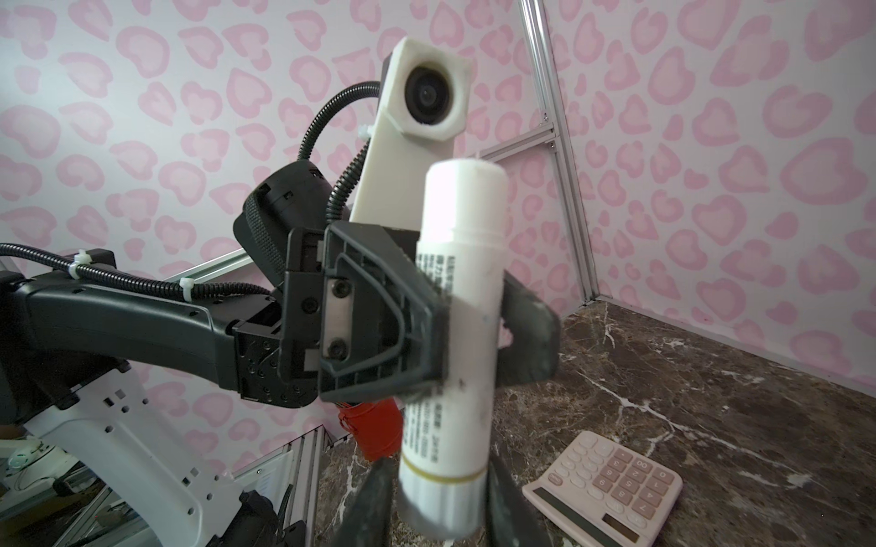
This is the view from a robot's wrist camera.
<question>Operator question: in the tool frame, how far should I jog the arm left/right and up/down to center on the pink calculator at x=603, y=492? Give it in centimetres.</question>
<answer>19.5 right, then 27.9 down</answer>
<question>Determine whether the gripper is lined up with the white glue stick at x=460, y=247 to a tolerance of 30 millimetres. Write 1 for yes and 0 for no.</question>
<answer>0</answer>
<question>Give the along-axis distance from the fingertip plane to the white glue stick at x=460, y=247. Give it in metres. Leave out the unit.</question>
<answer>0.011</answer>
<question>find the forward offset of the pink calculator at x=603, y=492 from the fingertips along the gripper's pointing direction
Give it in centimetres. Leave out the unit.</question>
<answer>14.4</answer>
